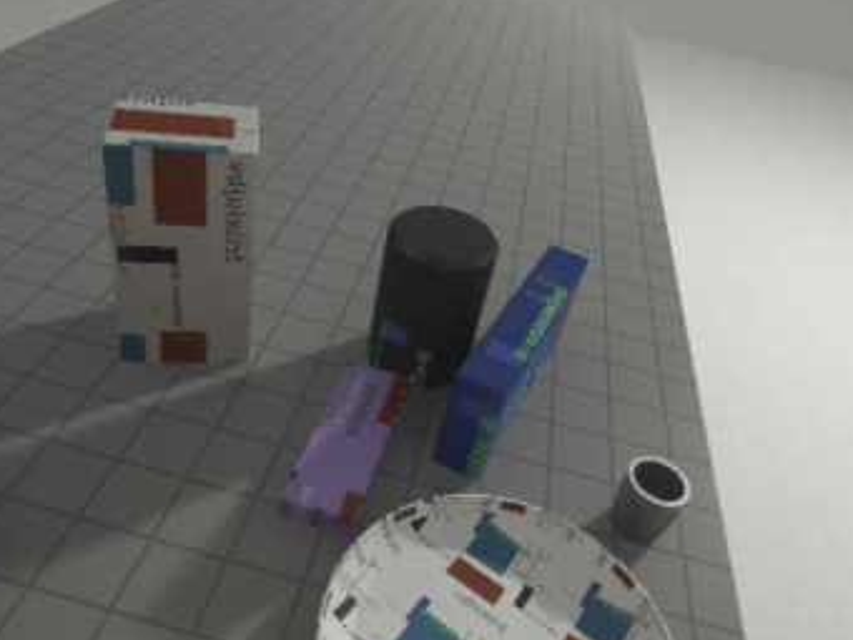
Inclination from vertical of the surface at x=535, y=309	89°
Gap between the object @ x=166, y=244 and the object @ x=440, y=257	8.4 centimetres
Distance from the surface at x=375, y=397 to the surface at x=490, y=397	9.1 centimetres
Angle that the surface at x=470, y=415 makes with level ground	90°
